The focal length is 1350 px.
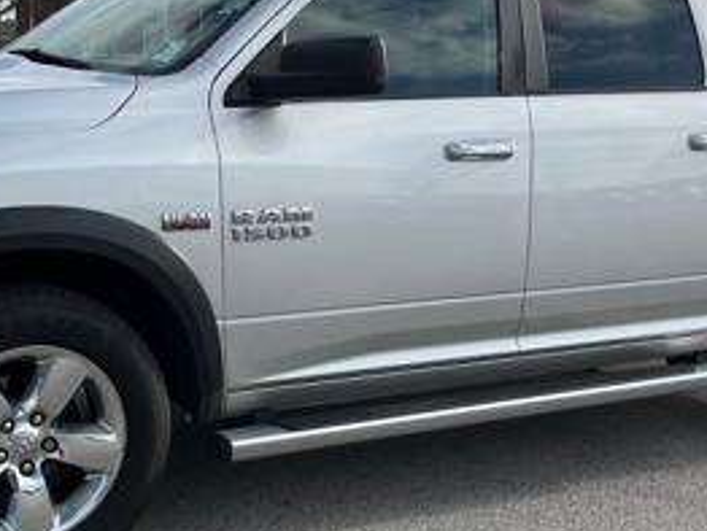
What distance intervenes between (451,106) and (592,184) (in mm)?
600

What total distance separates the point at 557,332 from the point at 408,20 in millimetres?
1195

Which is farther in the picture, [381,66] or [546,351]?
[546,351]

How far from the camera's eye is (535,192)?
4465 millimetres

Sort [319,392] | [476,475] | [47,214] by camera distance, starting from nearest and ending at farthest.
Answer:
[47,214] < [319,392] < [476,475]

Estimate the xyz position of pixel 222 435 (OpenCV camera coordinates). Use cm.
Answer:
(-39, 50, 400)

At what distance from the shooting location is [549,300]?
15.1ft

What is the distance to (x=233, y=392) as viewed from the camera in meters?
4.05

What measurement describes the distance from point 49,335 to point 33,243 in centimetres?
26

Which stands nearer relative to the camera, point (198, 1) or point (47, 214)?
point (47, 214)

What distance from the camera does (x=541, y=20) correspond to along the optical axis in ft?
15.1

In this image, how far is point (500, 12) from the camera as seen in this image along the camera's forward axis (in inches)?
179

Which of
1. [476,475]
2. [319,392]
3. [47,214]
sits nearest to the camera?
[47,214]

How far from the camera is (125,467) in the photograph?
3.81 m

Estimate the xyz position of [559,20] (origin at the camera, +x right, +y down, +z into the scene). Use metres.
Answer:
(0.70, -0.84, 4.68)

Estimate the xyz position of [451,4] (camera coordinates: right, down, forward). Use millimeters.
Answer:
(320, -857, 4477)

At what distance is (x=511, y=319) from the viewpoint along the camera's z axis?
4540 millimetres

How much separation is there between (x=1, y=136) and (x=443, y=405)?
5.56 feet

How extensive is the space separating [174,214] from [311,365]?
70 cm

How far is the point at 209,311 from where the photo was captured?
3886 millimetres

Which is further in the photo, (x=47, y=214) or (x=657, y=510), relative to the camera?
(x=657, y=510)

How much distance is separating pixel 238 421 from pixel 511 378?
1.01 m

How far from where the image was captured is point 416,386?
4414mm
